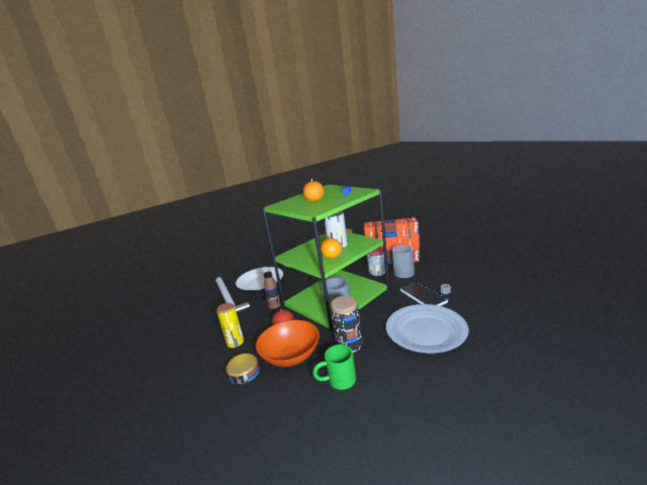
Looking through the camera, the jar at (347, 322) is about 91.3 cm away.
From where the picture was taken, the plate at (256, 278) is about 146.5 cm away.
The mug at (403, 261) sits 127.5 cm from the camera.
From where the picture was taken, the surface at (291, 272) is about 148.1 cm away.
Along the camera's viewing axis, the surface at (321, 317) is 111.4 cm out.
